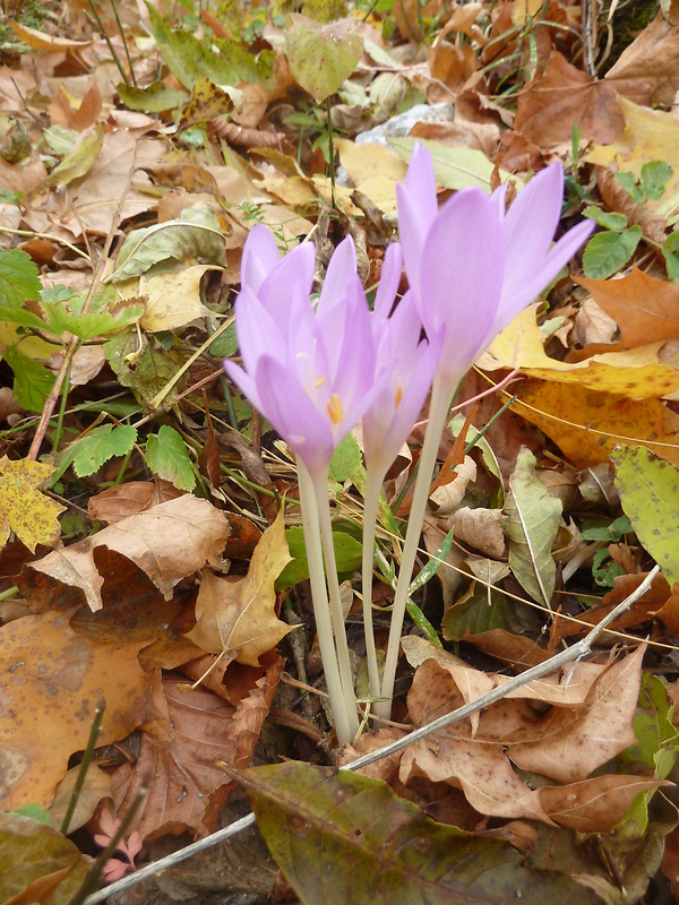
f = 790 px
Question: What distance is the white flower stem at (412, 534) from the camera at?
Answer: 240mm

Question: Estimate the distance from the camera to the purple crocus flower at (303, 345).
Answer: 208mm

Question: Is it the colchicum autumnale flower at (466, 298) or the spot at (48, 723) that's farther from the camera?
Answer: the spot at (48, 723)

